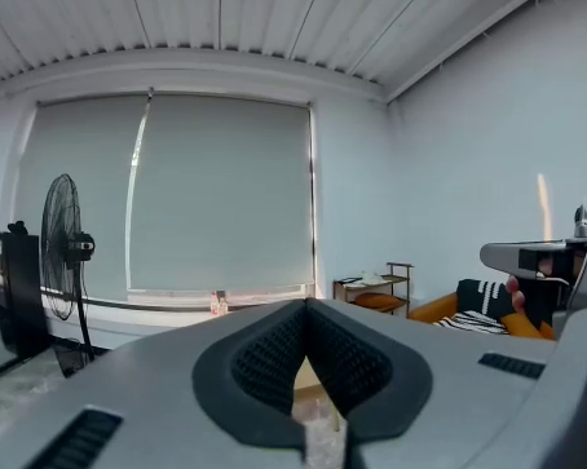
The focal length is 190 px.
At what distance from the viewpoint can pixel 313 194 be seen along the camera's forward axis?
2.21 m

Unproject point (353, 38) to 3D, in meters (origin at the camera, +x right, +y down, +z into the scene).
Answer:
(0.649, -2.130, 1.439)

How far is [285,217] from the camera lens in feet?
7.04

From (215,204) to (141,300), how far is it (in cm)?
132.7

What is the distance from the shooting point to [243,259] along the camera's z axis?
2037 millimetres

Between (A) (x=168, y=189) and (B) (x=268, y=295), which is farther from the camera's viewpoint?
(B) (x=268, y=295)

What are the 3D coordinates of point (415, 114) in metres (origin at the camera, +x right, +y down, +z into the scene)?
(1.622, -1.542, 2.000)

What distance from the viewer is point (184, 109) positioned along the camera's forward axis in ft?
6.01

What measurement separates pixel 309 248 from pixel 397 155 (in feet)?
5.77

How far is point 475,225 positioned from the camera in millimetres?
1497

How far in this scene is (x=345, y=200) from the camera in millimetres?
2097

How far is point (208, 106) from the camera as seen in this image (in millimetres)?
1904

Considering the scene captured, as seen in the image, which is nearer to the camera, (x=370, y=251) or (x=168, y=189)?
(x=168, y=189)

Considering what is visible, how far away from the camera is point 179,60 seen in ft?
4.86

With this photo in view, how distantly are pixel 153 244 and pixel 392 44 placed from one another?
3465 mm

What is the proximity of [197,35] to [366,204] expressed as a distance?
2.73 metres

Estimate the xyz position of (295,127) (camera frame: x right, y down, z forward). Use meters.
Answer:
(0.014, -1.311, 2.172)

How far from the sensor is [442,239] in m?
1.86

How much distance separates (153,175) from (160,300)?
133.5 centimetres

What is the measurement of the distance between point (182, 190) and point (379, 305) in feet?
7.59
